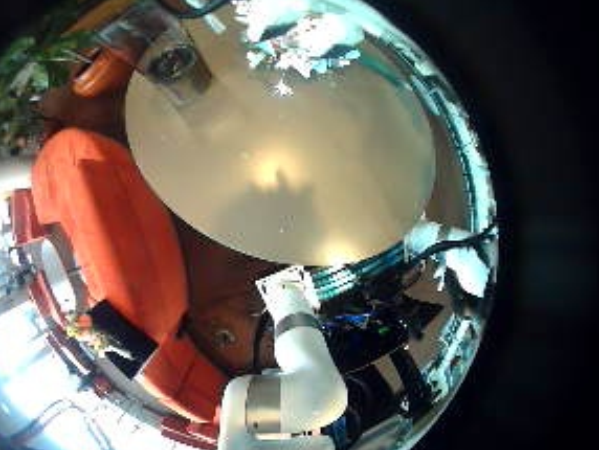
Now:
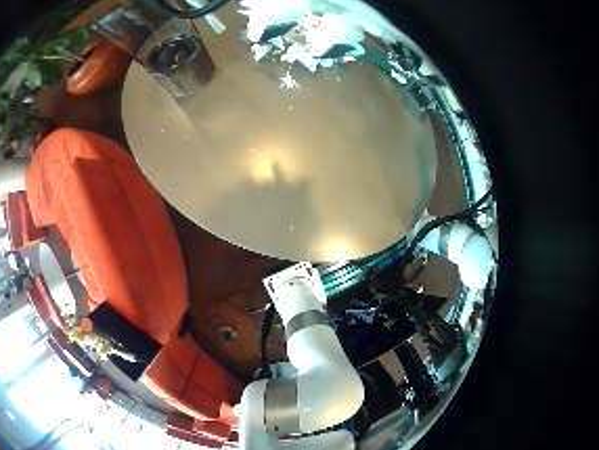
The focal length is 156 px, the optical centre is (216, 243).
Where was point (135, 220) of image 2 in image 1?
[136, 221]
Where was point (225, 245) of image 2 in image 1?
[223, 249]
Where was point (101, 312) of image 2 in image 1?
[100, 310]
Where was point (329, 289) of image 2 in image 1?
[323, 293]
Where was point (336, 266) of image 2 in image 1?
[329, 271]
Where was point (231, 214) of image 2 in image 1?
[226, 217]
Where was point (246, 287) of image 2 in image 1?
[244, 291]
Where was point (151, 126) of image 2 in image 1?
[153, 132]
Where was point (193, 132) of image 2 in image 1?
[192, 139]
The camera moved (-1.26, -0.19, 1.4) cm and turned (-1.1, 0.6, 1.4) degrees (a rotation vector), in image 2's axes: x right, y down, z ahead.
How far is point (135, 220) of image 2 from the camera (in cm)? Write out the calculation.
In image 1: (136, 221)
Lens distortion: too large to triangulate
Depth ≈ 76.3 cm
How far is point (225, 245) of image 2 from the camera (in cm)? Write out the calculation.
In image 1: (223, 249)
Lens distortion: small
With the camera's turn undone = (223, 249) rotated by (1.1, -0.6, -1.4) degrees = (221, 246)
Shift in x = 221 − 225 = -4 px, too small to triangulate
Depth ≈ 106.3 cm
